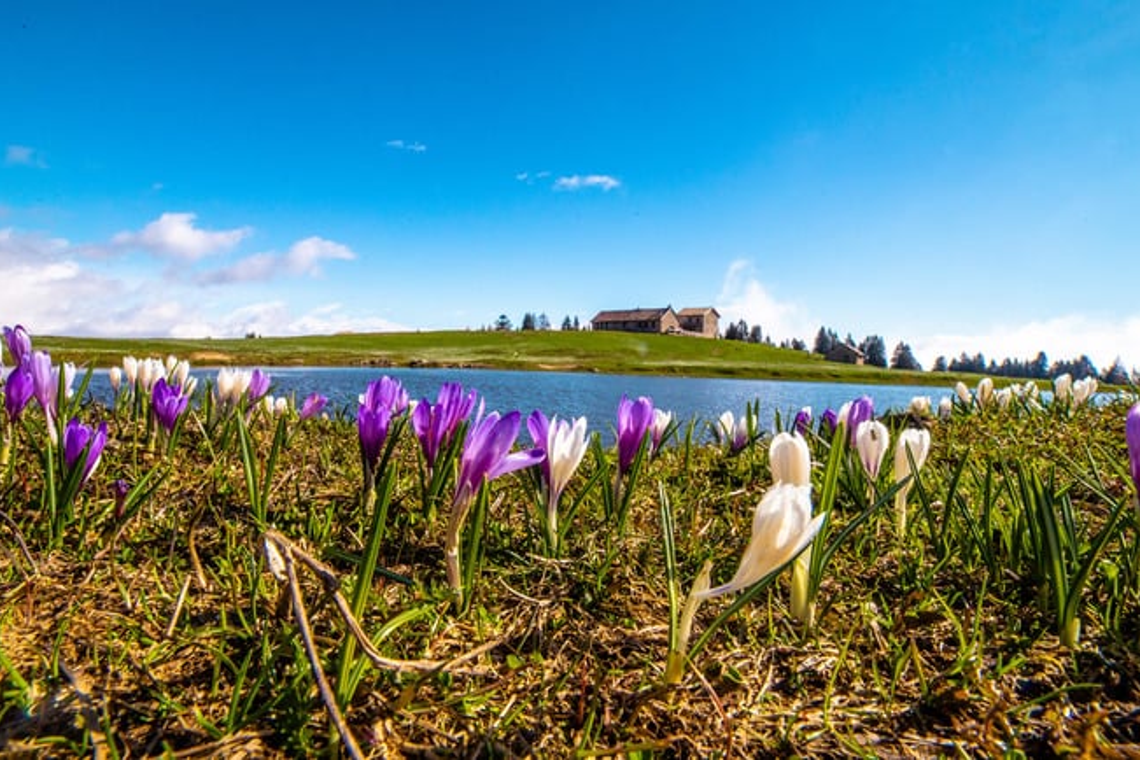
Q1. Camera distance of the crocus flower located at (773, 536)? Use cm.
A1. 23.4 cm

